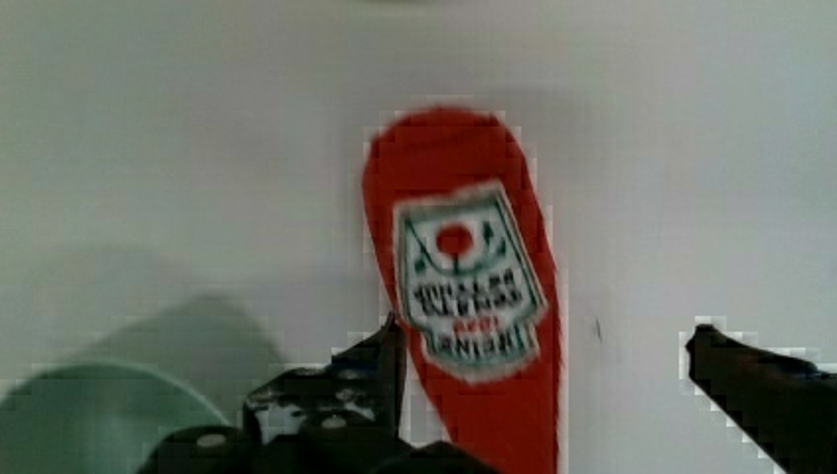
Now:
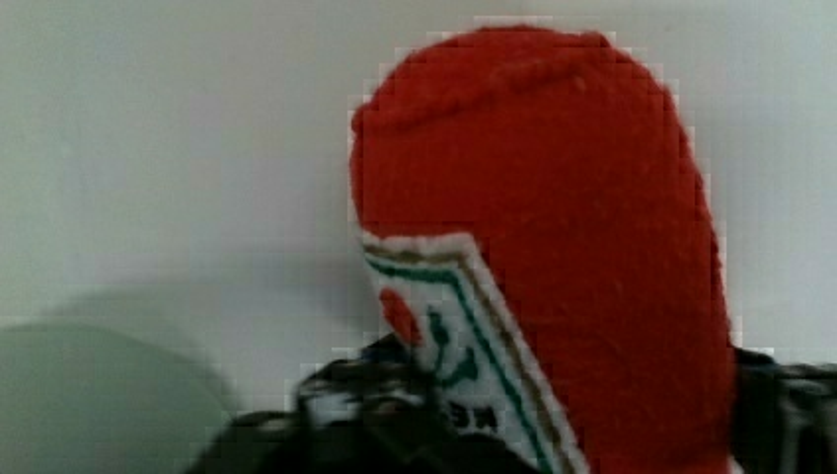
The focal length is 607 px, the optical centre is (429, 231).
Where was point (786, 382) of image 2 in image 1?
on the gripper
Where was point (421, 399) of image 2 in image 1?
on the gripper
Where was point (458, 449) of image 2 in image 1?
on the gripper
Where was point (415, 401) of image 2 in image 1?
on the gripper
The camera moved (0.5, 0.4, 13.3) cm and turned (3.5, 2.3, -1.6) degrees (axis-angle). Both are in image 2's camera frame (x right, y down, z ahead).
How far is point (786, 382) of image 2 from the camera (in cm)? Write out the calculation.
Same point in image 1: it moves with the camera, so can't triangulate
Depth ≈ 12.5 cm
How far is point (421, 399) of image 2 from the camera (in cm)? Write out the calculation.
Same point in image 1: it moves with the camera, so can't triangulate
Depth ≈ 11.3 cm
